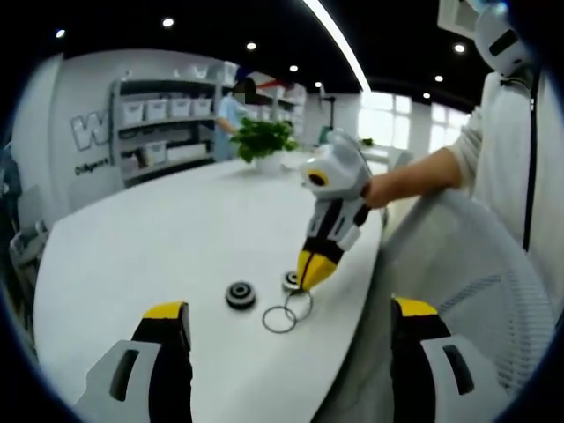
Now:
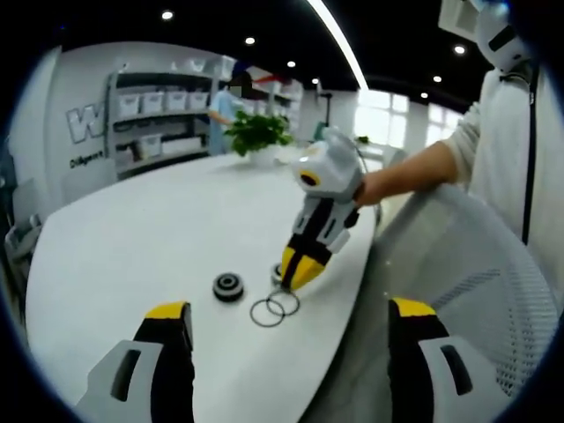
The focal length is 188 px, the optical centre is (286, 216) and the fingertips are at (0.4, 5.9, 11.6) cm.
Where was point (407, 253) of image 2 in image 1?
[414, 256]
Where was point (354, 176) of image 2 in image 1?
[361, 174]
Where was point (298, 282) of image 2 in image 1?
[310, 280]
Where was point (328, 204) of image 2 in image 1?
[338, 204]
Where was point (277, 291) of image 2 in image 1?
[288, 298]
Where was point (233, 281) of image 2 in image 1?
[245, 290]
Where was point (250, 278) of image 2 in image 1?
[262, 286]
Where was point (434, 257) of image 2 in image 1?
[440, 263]
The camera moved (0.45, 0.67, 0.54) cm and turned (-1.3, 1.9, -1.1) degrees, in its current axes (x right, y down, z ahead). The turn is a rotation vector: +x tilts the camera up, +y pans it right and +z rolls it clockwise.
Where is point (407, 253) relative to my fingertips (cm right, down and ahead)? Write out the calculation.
Match in image 1: (414, 256)
Lens distortion: too large to triangulate
Estimated depth ≈ 26.0 cm
Right of the camera ≈ 19.9 cm
Down from the camera ≈ 6.1 cm
Offset = (right, down, depth) - fingertips = (19.9, 6.1, 26.0) - (0.4, 5.9, 11.6) = (19.5, 0.2, 14.4) cm
Between the fingers? no
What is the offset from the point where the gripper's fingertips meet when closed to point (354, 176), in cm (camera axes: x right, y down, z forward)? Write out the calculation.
Match in image 1: (361, 174)
Lens distortion: small
Without the rotation = (361, 174) rotated by (1.3, -1.9, 1.1) degrees = (355, 171)
Parallax in y = 171 - 176 = -5 px, too small to triangulate
Estimated depth ≈ 21.0 cm
Right of the camera ≈ 8.1 cm
Down from the camera ≈ -4.8 cm
Offset = (right, down, depth) - fingertips = (8.1, -4.8, 21.0) - (0.4, 5.9, 11.6) = (7.7, -10.7, 9.4) cm
Between the fingers? no
